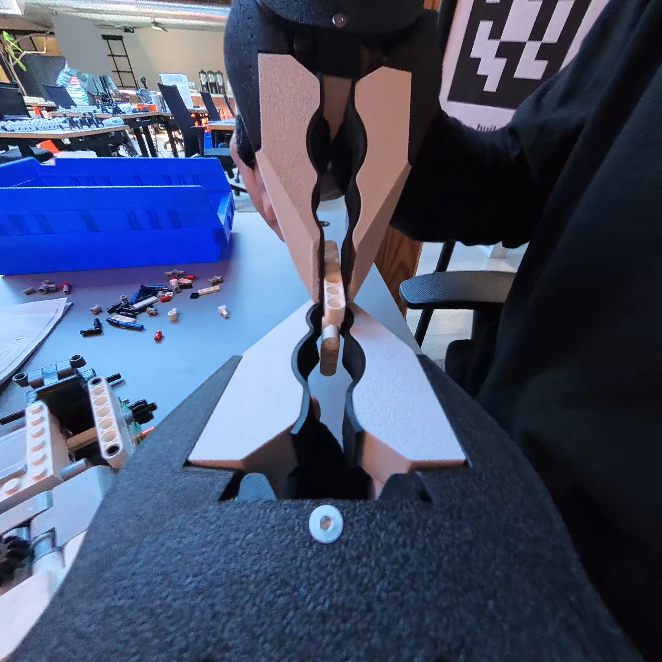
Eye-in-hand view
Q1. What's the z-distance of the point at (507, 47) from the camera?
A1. 41.5 cm

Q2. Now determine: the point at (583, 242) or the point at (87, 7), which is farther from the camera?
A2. the point at (87, 7)

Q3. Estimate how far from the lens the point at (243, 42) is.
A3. 11.1 cm

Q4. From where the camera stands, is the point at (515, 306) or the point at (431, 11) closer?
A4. the point at (431, 11)

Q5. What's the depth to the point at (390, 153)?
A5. 11.5 cm

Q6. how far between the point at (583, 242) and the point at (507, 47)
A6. 45.3 cm

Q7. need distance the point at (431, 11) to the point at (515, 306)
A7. 24.3 cm

